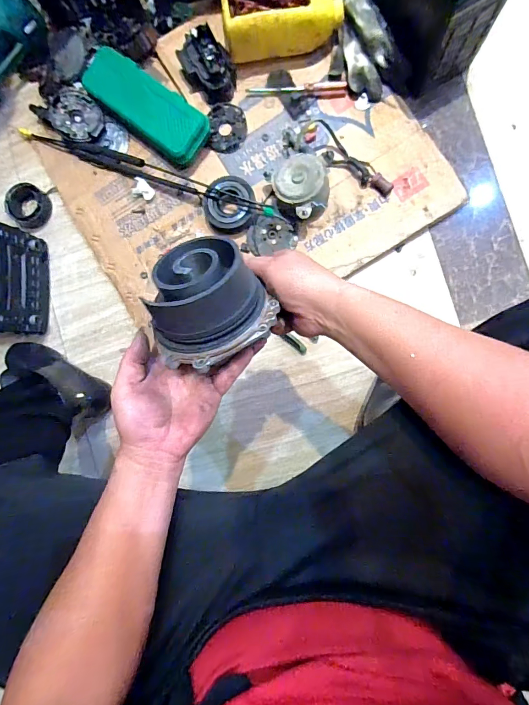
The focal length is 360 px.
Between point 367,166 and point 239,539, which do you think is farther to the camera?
point 367,166

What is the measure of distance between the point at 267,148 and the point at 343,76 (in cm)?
20.5

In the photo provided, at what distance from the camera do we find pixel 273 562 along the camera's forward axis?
0.35 m

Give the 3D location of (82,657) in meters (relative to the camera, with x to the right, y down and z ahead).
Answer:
(-0.138, 0.231, 0.275)

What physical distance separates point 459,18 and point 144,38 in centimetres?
61.1

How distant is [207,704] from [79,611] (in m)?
0.13

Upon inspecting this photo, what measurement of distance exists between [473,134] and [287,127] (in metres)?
0.37

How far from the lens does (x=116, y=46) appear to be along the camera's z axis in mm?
790

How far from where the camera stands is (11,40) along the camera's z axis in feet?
2.60

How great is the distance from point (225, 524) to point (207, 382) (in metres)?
0.14

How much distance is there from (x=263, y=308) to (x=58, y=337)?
0.65m

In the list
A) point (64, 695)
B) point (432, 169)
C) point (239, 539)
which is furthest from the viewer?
point (432, 169)

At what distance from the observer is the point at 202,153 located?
0.77 meters

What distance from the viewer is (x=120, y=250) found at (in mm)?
791

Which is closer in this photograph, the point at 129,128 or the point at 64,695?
the point at 64,695

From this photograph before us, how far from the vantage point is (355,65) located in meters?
0.71

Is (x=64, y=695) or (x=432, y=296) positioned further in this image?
(x=432, y=296)

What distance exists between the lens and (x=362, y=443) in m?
0.36

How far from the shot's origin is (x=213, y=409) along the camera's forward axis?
0.36 metres

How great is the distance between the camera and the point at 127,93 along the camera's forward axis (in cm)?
75.2

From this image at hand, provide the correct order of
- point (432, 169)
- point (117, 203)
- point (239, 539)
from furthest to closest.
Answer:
point (117, 203) → point (432, 169) → point (239, 539)

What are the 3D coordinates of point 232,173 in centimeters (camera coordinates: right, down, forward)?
(-6.7, -37.6, 76.3)

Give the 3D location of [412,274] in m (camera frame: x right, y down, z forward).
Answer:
(0.295, -0.155, 0.724)
